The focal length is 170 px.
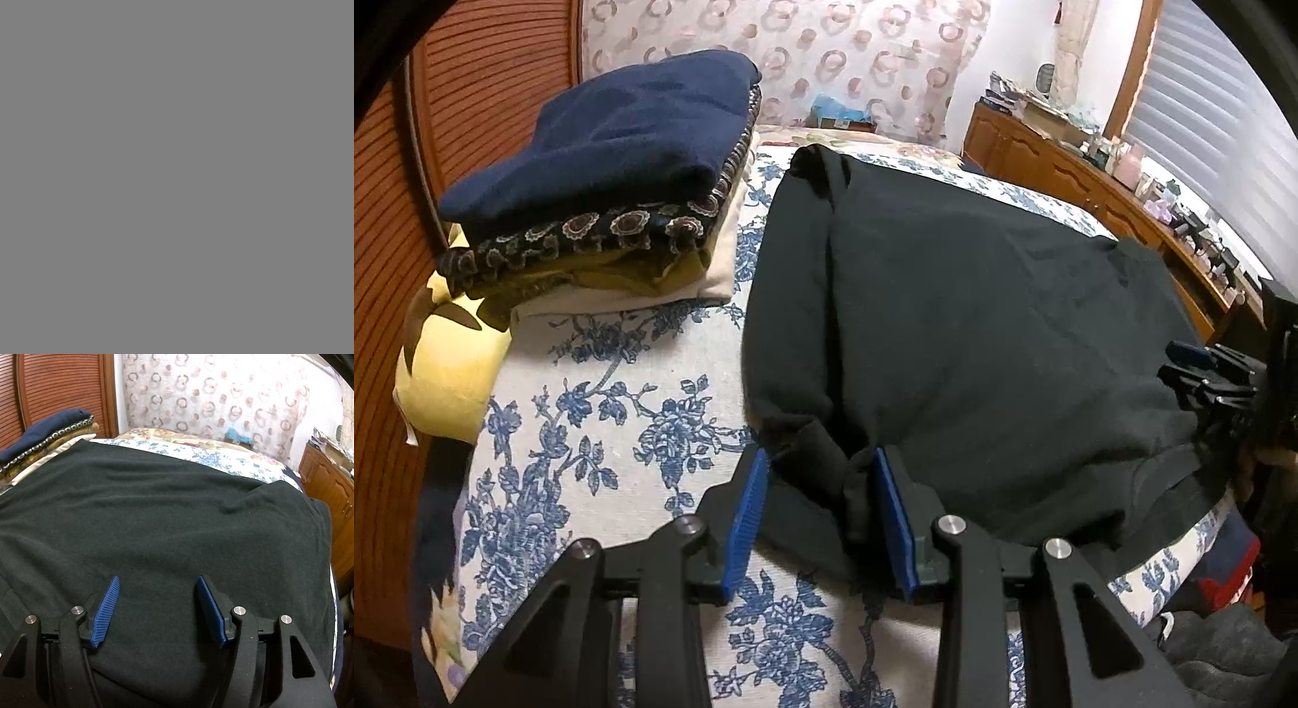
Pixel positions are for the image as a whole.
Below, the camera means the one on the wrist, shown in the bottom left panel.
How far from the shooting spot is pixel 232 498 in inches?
8.00

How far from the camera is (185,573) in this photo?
119mm

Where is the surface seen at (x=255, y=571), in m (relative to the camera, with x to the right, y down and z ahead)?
(0.061, 0.030, 0.117)

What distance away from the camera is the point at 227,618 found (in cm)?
7.0

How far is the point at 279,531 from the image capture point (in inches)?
5.57

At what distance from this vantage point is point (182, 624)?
95mm

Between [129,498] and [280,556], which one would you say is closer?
[280,556]

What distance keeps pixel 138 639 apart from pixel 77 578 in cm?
6.6

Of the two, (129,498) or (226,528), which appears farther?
(129,498)

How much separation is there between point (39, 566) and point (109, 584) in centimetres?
7.7

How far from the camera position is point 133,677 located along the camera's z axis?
0.213ft

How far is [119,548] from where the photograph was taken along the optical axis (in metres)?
0.134

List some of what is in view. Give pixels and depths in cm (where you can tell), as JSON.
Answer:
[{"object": "black garment", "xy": [148, 517], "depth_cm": 16.9}, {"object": "cluttered wooden dresser", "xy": [339, 496]}]

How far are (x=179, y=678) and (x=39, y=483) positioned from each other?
0.308 metres

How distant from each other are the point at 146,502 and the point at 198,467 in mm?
116

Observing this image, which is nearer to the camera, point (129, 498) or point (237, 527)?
point (237, 527)

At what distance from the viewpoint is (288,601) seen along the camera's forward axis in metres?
0.098

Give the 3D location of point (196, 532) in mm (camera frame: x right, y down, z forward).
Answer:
(17, 1, 150)
